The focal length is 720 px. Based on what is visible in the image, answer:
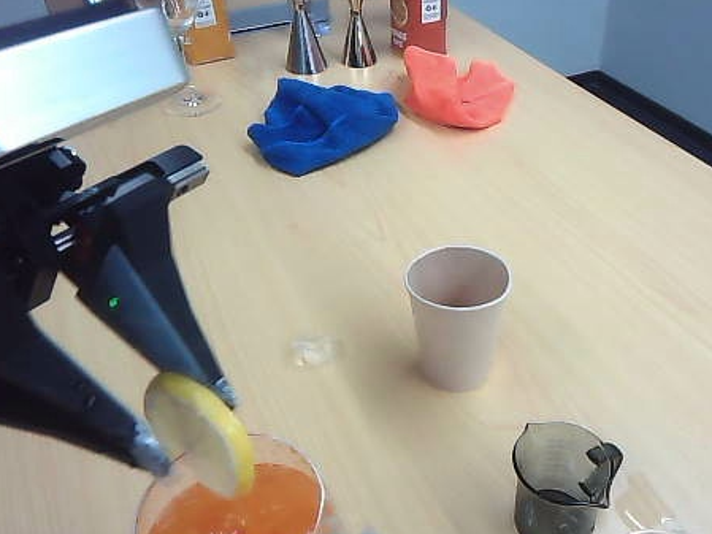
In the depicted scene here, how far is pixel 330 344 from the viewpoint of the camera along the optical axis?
597mm

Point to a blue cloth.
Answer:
(321,122)

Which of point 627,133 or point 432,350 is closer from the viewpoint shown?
point 432,350

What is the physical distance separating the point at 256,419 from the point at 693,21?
87.12 inches

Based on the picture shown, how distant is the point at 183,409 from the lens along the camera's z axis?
0.846 feet

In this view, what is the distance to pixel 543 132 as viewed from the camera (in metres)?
0.86

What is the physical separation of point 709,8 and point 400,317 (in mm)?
2020

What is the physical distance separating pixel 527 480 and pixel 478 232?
0.32 metres

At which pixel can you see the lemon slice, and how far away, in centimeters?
[203, 436], 25.7 centimeters

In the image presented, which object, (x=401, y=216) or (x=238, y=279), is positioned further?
(x=401, y=216)

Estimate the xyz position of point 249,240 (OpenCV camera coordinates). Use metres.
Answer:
(-0.104, -0.027, 0.723)

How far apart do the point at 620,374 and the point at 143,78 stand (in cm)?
45.8

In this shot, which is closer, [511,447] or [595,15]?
[511,447]

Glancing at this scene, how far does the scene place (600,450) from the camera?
1.414 ft

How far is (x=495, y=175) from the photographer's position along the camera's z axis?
78.9 centimetres

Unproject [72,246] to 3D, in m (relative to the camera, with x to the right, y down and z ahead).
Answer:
(-0.101, -0.007, 0.271)

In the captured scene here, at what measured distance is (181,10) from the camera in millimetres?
1028

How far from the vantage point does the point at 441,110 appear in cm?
86.7

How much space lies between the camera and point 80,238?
10.50 inches

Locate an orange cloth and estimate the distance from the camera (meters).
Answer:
(459,86), 0.925 meters
